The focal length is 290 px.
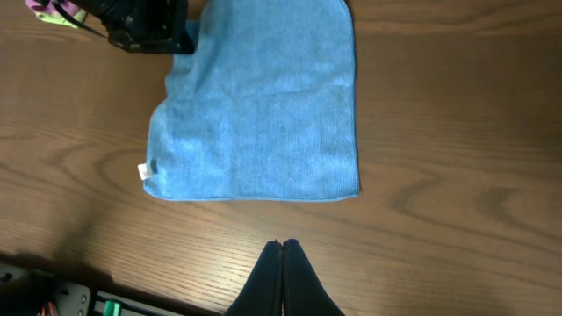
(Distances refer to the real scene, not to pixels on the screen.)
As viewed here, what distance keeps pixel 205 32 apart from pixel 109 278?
0.39m

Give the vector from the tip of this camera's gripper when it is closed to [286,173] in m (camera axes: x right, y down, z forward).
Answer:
(0.011, -0.013, 0.274)

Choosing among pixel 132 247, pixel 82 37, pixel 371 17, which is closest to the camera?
pixel 371 17

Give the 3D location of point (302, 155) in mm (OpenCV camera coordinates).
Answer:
(31, -1, 367)

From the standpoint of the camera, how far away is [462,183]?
0.32 meters

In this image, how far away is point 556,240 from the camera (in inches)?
11.45

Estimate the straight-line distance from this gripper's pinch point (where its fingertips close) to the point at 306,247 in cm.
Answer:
26.9

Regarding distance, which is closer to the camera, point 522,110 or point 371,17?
point 522,110

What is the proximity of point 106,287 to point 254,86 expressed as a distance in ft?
1.18

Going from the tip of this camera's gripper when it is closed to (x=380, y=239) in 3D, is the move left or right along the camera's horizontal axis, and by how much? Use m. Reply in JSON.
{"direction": "right", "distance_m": 0.120}

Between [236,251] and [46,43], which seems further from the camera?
[46,43]

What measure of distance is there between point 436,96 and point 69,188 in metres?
0.55

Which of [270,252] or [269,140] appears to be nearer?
[270,252]

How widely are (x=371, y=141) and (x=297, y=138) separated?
0.09 meters

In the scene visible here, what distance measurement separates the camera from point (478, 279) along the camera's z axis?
30.1cm

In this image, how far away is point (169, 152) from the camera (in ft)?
1.36

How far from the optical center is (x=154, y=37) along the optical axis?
337 millimetres

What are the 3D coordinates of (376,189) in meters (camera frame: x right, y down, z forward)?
(0.117, 0.039, 0.341)

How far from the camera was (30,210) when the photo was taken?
46.8 cm

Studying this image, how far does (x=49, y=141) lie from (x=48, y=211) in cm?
11.8

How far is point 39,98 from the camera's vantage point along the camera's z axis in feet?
1.65

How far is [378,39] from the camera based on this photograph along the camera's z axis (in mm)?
370

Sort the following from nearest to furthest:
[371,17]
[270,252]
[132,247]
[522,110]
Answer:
[270,252], [522,110], [371,17], [132,247]

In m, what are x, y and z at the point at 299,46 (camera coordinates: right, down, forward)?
(0.028, -0.151, 0.391)

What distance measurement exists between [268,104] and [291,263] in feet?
1.08

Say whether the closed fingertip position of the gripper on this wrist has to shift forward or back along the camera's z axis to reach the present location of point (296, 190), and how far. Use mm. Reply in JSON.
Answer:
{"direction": "forward", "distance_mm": 268}

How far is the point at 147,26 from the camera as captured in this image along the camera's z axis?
1.080 ft
